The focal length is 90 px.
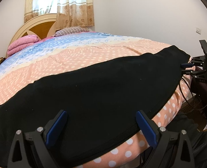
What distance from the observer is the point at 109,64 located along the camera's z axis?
0.18 m

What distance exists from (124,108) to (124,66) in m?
0.10

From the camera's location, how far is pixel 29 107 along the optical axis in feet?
0.32

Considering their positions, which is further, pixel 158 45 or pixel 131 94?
pixel 158 45

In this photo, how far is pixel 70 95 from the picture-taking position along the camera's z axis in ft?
0.40

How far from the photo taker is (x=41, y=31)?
44.26 inches

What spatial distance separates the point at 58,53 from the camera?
352 mm

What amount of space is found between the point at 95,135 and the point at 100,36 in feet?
2.59

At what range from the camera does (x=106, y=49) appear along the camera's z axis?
1.062ft

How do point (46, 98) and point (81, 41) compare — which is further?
point (81, 41)

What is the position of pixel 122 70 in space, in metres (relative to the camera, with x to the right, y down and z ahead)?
(0.037, -0.028, 0.173)

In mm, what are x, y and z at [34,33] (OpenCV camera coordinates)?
(-1287, -974, 1060)

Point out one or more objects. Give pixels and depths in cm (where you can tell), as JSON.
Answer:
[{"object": "pink folded blanket", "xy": [23, 43]}, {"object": "round headboard", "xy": [36, 30], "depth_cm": 104.6}, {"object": "striped pillow", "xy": [72, 31], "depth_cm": 125.1}]

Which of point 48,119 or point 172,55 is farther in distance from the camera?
point 172,55

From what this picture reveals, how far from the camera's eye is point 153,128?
66 mm

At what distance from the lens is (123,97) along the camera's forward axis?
0.13m

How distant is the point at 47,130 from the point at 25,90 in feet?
0.38

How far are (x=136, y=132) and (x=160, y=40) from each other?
1.53m
